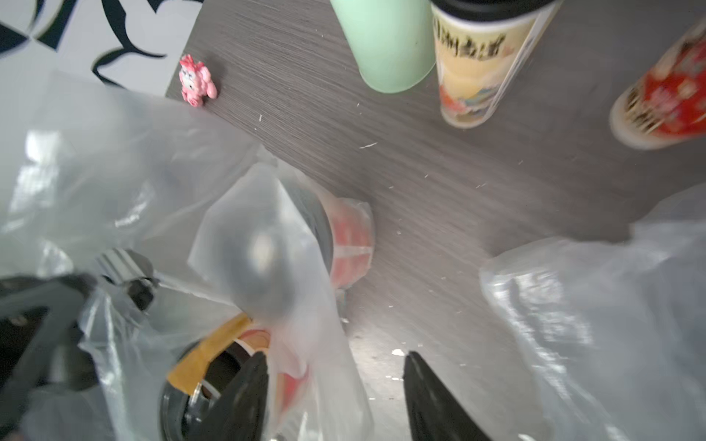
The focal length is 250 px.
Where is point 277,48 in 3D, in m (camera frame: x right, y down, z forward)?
(-0.097, -0.254, 0.387)

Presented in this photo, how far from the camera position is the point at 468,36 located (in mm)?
145

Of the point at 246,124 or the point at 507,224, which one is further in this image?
the point at 246,124

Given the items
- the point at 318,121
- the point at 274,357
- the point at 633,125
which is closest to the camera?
the point at 274,357

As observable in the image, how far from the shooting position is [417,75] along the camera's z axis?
0.289m

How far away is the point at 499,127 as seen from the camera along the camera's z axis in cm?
27.1

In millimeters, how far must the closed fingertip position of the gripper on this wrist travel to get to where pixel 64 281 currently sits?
135

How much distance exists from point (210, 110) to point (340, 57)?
0.247 meters

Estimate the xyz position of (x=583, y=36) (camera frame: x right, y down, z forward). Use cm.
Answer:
(24.7, -17.6, 25.1)

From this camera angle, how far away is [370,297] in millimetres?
309

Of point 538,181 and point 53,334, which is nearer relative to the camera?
point 53,334

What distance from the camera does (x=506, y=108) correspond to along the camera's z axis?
0.270m

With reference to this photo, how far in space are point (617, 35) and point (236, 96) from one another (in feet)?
1.562

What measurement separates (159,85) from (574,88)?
2.295 ft

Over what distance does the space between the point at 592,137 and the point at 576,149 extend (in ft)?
0.053

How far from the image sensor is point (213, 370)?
159 millimetres

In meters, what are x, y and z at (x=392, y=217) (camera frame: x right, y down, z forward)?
(0.064, -0.005, 0.306)

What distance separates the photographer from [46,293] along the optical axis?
11.4 cm

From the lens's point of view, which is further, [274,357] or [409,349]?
[409,349]

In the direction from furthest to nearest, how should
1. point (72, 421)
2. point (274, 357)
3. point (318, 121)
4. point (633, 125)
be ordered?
1. point (72, 421)
2. point (318, 121)
3. point (633, 125)
4. point (274, 357)

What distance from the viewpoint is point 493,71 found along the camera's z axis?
17.3 centimetres

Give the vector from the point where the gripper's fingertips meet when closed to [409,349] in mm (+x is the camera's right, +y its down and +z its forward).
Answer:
(80, 87, 192)

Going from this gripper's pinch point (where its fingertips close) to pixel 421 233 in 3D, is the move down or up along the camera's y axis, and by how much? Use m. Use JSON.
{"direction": "up", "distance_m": 0.038}

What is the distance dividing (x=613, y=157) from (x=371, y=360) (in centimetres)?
31.6

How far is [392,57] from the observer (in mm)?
248

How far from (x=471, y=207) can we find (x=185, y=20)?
0.641 metres

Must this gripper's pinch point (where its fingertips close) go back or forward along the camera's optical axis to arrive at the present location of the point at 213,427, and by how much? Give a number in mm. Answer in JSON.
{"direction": "back", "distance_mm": 30}
